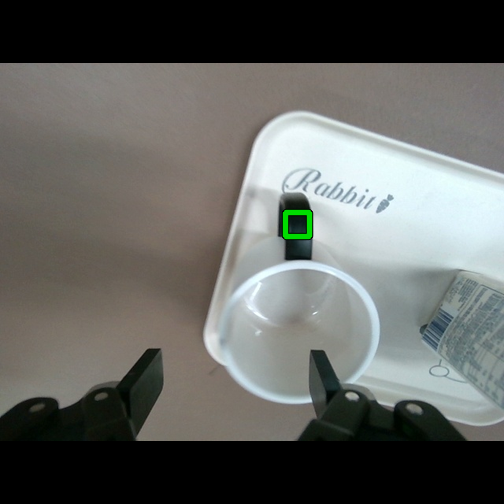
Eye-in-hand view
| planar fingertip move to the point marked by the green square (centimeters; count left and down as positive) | [-3.5, -7.8] |
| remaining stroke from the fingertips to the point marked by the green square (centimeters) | 1.7 |
